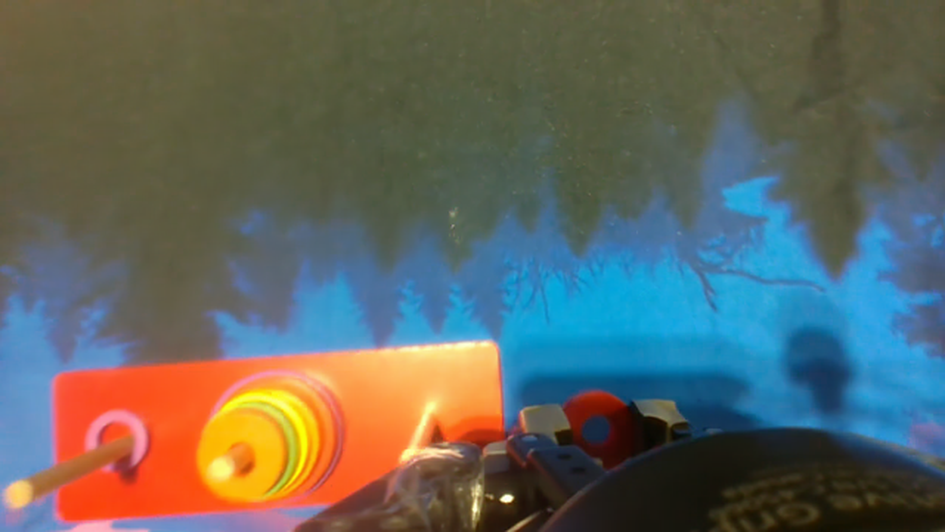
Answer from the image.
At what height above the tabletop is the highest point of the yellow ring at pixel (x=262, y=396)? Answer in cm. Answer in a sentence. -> The top of the yellow ring at pixel (x=262, y=396) is 3.9 centimeters above the tabletop.
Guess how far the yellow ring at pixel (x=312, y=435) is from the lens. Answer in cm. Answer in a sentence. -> The depth of the yellow ring at pixel (x=312, y=435) is 24.6 centimeters.
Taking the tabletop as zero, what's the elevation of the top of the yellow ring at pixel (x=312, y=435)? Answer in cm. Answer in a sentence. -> The top of the yellow ring at pixel (x=312, y=435) is 4.0 centimeters above the tabletop.
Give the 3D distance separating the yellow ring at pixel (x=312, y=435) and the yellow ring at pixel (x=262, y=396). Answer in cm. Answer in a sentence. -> As the crow flies, the yellow ring at pixel (x=312, y=435) to the yellow ring at pixel (x=262, y=396) is 2.3 centimeters.
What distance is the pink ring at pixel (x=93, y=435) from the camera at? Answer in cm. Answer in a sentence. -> In this image, the depth of the pink ring at pixel (x=93, y=435) is roughly 26.4 centimeters.
